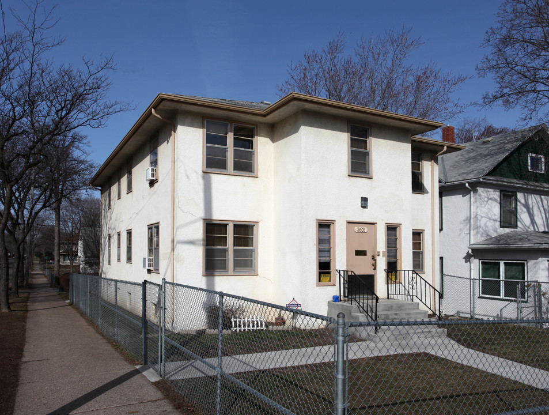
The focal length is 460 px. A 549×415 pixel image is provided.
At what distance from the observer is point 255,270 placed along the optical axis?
520 inches

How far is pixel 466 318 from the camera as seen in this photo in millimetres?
17969

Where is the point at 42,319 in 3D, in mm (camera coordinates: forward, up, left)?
(15297, -3705, 7658)

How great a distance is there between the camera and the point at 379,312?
38.4 ft

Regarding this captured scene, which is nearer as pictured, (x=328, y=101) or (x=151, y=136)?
(x=328, y=101)

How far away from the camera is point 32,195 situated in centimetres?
2984

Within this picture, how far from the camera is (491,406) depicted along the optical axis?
6.05 meters

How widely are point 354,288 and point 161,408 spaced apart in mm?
7819

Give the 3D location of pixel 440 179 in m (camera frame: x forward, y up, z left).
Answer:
(19.61, 1.18, -7.06)

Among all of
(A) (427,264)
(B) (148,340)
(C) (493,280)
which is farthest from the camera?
(C) (493,280)

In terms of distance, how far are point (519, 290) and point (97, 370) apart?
1458 cm

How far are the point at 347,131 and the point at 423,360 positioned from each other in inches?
272

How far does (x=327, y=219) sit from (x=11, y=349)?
26.5 feet

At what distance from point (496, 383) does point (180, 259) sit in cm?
795

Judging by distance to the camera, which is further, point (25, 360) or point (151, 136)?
point (151, 136)

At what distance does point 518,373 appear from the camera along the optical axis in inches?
286

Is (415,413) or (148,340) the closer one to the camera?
(415,413)

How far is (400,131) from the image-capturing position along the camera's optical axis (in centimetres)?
1432

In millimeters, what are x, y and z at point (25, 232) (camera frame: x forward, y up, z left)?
(24562, -1331, 13215)

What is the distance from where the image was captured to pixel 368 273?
13.2 meters

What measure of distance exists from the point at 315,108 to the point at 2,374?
9121mm

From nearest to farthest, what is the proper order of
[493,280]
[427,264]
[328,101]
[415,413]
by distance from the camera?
1. [415,413]
2. [328,101]
3. [427,264]
4. [493,280]

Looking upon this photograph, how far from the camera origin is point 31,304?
70.7ft
